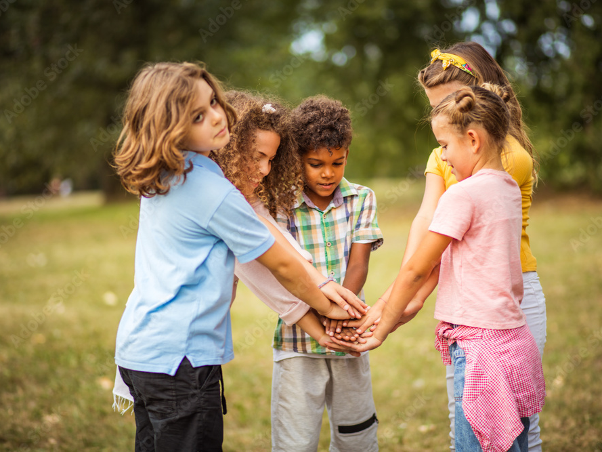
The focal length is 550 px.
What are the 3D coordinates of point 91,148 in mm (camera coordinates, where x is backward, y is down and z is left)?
(-16324, -2268, 6165)

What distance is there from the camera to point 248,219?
5.82ft

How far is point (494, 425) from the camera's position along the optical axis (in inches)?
68.4

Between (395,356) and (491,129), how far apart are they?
3.23 metres

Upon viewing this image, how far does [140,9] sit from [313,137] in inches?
522

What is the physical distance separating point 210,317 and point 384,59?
41.2ft

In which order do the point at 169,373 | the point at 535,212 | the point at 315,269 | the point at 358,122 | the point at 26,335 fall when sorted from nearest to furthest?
the point at 169,373, the point at 315,269, the point at 26,335, the point at 535,212, the point at 358,122

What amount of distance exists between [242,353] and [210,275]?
3319 millimetres

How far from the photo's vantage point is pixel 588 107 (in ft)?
33.8

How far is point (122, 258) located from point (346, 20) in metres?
7.65

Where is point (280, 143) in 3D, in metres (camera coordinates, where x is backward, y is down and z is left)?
(-2.26, -0.34, 0.09)

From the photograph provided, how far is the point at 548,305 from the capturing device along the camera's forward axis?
18.1 feet

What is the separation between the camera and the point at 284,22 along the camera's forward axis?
17.2 m

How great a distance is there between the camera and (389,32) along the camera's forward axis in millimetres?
12828

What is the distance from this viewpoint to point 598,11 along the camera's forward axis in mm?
9332

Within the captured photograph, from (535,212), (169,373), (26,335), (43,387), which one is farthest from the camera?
(535,212)

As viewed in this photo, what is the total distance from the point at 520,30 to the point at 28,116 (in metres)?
12.1

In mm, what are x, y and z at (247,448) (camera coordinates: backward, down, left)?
(-3328, 1339, 321)

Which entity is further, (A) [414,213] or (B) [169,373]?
(A) [414,213]

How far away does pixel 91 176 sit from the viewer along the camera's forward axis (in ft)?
106

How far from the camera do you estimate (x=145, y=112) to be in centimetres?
178

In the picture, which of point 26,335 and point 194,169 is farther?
point 26,335

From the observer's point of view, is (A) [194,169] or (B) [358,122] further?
(B) [358,122]
